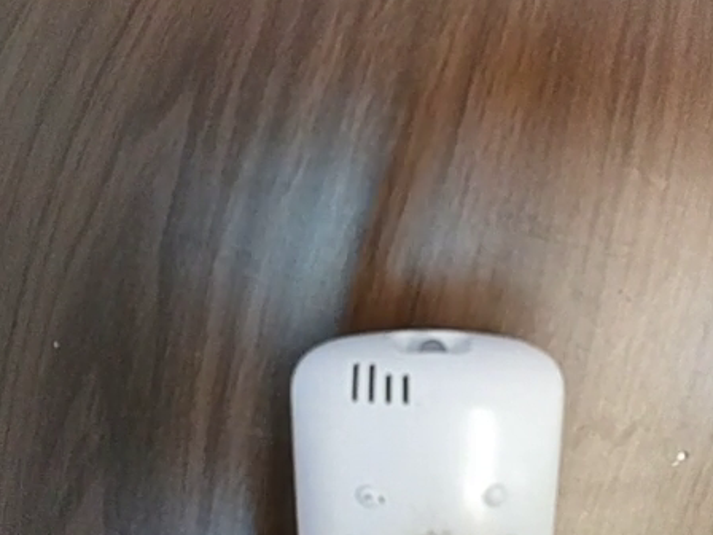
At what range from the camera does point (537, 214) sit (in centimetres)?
9.6

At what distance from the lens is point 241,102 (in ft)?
0.335

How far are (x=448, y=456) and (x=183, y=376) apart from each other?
0.054 m

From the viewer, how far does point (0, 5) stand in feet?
0.365

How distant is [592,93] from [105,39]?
10.6 cm

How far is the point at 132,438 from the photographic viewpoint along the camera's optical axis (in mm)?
99

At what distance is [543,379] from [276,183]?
59 millimetres

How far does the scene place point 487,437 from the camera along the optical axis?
0.073 meters

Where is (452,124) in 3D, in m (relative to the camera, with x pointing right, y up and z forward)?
(0.018, 0.027, 0.098)

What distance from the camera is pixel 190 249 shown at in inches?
3.96

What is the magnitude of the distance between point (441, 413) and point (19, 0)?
0.141 metres

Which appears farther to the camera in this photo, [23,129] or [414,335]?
[23,129]

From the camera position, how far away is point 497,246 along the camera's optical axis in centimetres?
9.6

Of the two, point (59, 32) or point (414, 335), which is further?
point (59, 32)

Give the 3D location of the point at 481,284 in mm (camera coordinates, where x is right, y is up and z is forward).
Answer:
(23, -3, 95)

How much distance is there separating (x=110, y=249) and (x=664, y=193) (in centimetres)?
11.2

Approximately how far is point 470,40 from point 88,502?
12.4cm

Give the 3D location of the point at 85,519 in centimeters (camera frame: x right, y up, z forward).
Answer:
(-6.1, -5.3, 9.8)

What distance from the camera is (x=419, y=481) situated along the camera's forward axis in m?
0.072

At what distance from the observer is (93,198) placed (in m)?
0.103
